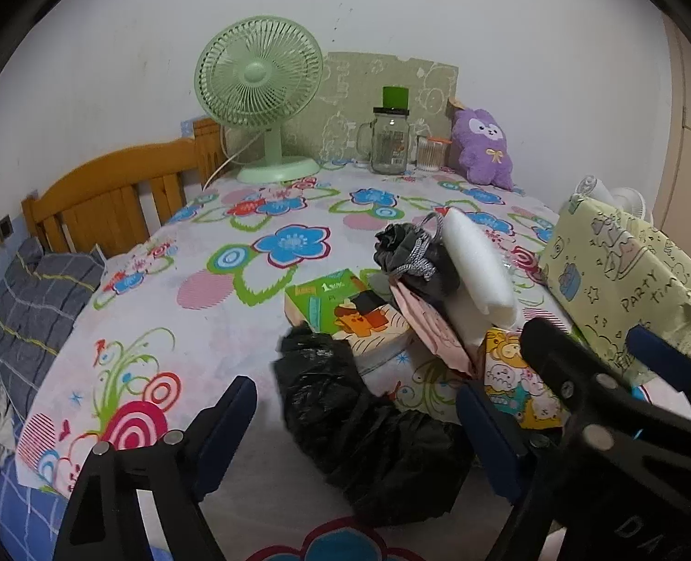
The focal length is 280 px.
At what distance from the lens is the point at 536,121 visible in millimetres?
571

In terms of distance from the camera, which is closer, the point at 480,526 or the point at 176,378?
the point at 480,526

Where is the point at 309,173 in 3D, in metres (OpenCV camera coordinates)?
(-0.072, -0.213, 0.533)

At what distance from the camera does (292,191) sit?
17.59 inches

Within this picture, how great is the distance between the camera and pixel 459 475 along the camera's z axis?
0.09m

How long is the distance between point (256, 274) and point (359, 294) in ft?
0.36

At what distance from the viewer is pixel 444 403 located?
0.14m

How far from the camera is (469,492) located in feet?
0.32

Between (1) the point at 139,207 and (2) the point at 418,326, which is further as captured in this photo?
(1) the point at 139,207

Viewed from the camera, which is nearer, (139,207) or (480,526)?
(480,526)

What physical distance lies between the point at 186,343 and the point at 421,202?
36.5 cm

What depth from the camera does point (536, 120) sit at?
1.875 feet

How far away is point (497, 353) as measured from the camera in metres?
0.13

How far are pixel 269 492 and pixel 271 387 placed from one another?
0.206ft

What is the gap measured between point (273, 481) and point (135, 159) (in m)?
0.81

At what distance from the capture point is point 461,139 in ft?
1.81

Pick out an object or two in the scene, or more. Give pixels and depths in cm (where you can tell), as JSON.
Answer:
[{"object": "green fan", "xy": [259, 95], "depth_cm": 37.2}, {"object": "green book", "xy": [346, 304], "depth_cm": 17.5}, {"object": "crumpled black plastic bag", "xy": [370, 423], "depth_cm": 9.8}, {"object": "purple plush", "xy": [483, 147], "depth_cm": 52.1}, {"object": "glass jar", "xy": [389, 138]}, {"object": "grey drawstring pouch", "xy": [411, 257], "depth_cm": 17.9}]

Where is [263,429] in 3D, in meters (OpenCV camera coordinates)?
(-0.044, 0.077, 0.130)
